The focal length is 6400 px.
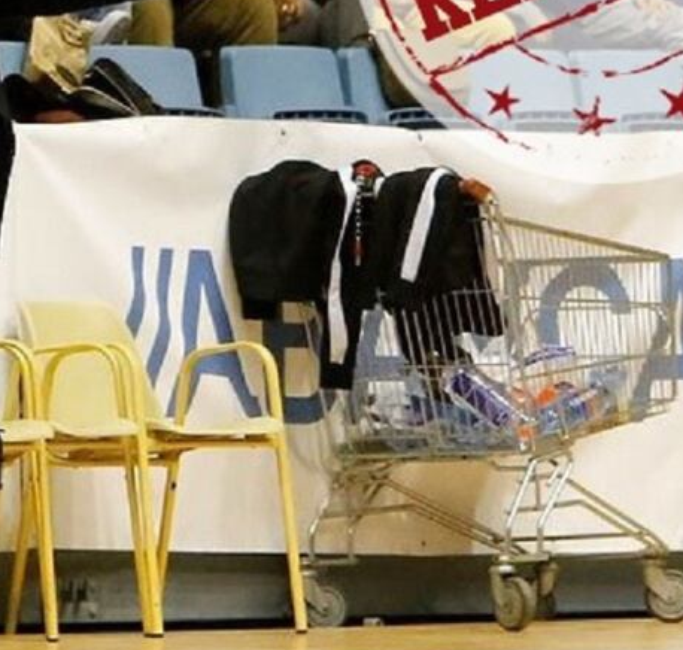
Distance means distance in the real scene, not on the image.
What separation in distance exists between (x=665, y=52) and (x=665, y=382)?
3037 mm

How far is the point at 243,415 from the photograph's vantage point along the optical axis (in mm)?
18877

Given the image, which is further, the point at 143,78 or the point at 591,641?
the point at 143,78

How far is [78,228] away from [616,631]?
76.6 inches

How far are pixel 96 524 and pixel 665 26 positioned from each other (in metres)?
4.90

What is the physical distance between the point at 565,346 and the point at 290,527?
45.3 inches

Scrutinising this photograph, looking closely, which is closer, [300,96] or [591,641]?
[591,641]

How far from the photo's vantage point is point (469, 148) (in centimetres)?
1947

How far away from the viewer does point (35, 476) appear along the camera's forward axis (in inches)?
682

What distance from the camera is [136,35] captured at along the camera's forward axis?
68.8ft

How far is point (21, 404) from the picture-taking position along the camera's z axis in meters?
18.2

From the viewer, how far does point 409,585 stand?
64.3ft

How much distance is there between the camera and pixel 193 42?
21.6m

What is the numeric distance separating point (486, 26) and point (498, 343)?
3.58 metres

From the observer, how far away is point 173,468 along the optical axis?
1816cm

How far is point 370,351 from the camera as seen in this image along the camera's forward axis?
61.3 ft

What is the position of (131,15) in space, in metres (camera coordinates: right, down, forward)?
(-0.69, -1.01, 20.97)

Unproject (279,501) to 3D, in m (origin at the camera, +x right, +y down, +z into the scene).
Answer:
(-0.18, 0.52, 18.96)

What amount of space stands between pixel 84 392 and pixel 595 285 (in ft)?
5.58

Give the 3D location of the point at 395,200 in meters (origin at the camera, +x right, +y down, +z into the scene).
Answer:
(0.16, -0.36, 18.48)
